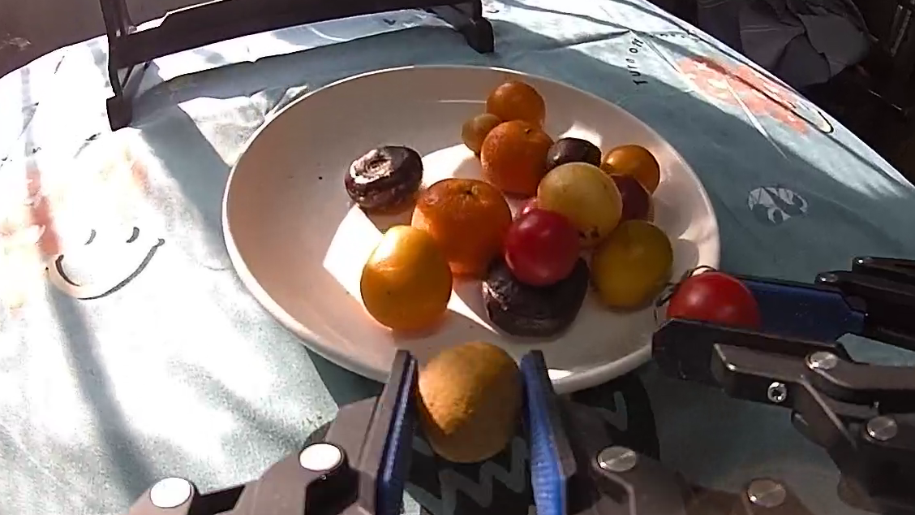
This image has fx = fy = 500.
**Based on the image, is the tomato at (540, 247) more than 1.4 centimeters across?**
Yes

**In the frame, which way do you look from the tomato at (540, 247) to find the brown round fruit at (468, 390): down or up?**
down

**With the tomato at (540, 247) as the goal, is the required motion of the white plate at (302, 247) to the left or to the right in the image?**
right

**With the brown round fruit at (468, 390) as the goal, is the required motion of the white plate at (302, 247) to the left or to the right in the image?**
right

**In the wrist camera image, which vertical direction is the brown round fruit at (468, 390) from the white plate at (302, 247)? Reply with down or up.**
down

**depth check: moving the tomato at (540, 247) to the brown round fruit at (468, 390), does it go closer to the camera or farther from it?**
closer

**Moving the white plate at (302, 247) so it sits at the brown round fruit at (468, 390): farther from the camera, or closer to the camera?**
closer

